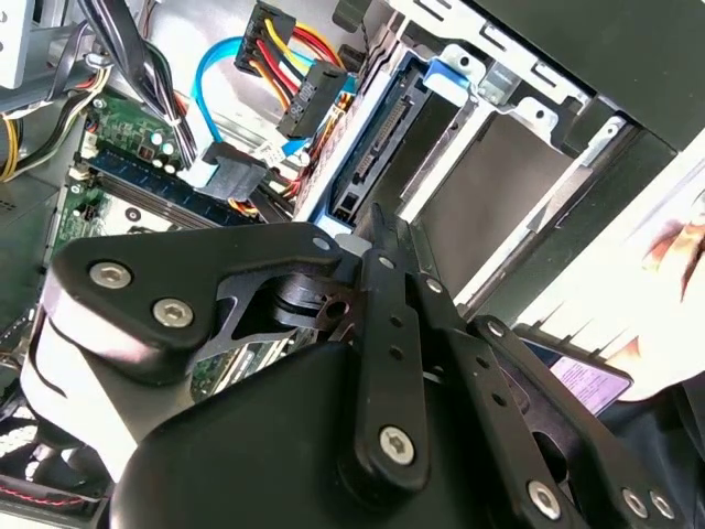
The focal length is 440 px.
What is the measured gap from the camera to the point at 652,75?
143 millimetres

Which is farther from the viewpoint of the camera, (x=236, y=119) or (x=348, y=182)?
(x=236, y=119)

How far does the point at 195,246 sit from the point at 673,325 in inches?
17.20

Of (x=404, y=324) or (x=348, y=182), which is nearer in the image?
(x=404, y=324)

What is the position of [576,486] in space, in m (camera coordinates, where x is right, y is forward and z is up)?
(0.047, 0.089, -0.046)

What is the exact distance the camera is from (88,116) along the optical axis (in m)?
0.299

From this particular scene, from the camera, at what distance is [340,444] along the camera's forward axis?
66 millimetres

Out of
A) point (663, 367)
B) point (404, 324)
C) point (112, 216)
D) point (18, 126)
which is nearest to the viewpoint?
point (404, 324)

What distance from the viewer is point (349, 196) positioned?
0.187 m

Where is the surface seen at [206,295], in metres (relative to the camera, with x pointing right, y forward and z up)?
(-0.026, 0.079, -0.006)

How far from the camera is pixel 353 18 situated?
137 millimetres

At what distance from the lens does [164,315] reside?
0.070m

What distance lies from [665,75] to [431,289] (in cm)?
10.9

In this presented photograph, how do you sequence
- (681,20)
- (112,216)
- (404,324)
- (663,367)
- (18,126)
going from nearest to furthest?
1. (404,324)
2. (681,20)
3. (18,126)
4. (112,216)
5. (663,367)

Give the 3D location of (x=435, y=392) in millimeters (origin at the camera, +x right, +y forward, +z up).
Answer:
(17, 90, -27)

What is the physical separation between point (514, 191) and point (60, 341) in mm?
215

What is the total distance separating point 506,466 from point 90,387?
0.066 metres

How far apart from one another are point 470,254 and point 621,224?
0.201 meters

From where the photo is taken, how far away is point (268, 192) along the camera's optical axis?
276mm

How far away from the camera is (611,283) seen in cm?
40.0

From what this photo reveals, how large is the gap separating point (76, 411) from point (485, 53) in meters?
0.159

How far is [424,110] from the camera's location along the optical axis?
0.168 metres

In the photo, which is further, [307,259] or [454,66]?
[454,66]
